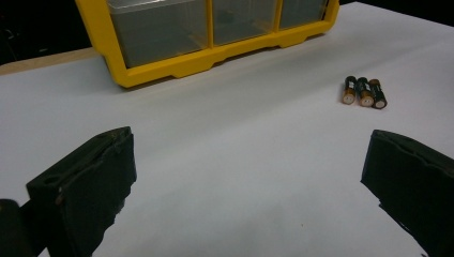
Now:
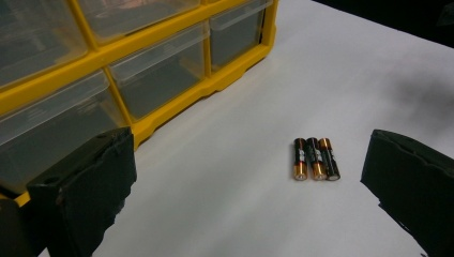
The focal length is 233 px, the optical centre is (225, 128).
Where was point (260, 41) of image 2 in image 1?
[323, 18]
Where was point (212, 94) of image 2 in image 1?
[275, 49]
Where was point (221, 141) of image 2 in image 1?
[279, 74]
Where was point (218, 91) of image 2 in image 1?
[281, 48]
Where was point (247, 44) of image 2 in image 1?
[311, 16]
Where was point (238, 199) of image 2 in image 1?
[289, 105]
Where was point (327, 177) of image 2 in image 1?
[373, 102]
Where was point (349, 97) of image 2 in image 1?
[404, 66]
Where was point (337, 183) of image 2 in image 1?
[383, 111]
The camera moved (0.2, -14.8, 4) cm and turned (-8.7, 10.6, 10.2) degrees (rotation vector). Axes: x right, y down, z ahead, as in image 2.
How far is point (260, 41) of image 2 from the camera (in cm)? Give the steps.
Same point in image 1: (323, 18)
Lens distortion: small
Without the rotation = (323, 18) rotated by (8.7, -10.6, -10.2) degrees = (258, -34)
Disparity in y = -34 − 41 = -75 px
Pixels from centre = -34 − 128 = -162 px
Depth = (focal length × move down − pixels from centre × move ahead) / disparity = (233 × (-14.8) − (-162) × 4) / (-75) = (-3448.4 − (-648)) / (-75) = -2800.4 / (-75) = 37.3 cm
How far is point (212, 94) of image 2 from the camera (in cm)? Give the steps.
Same point in image 1: (275, 49)
Lens distortion: small
Without the rotation = (275, 49) rotated by (8.7, -10.6, -10.2) degrees = (215, 5)
Disparity in y = 5 − 94 = -89 px
Pixels from centre = 5 − 128 = -123 px
Depth = (focal length × move down − pixels from centre × move ahead) / disparity = (233 × (-14.8) − (-123) × 4) / (-89) = (-3448.4 − (-492)) / (-89) = -2956.4 / (-89) = 33.2 cm
